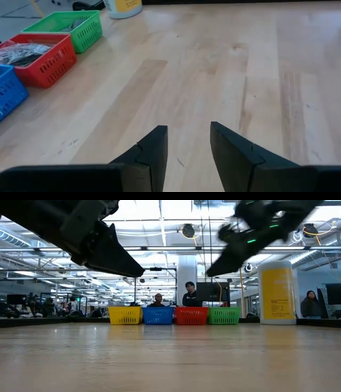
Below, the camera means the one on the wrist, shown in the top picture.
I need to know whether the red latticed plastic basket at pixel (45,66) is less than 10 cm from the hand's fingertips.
no
